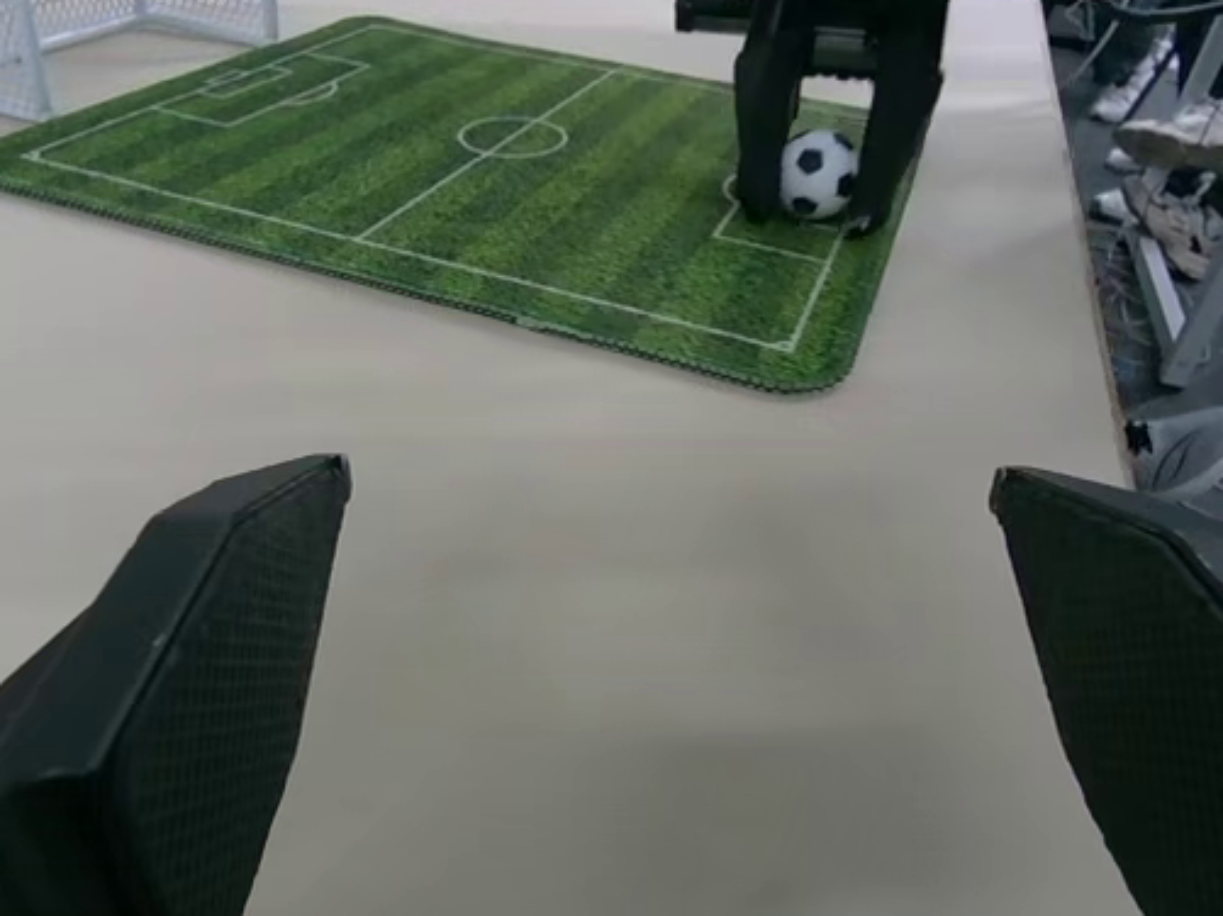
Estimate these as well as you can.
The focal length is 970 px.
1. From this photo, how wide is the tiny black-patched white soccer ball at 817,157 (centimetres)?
roughly 2 centimeters
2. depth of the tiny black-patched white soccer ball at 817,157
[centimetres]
Depth: 25 centimeters.
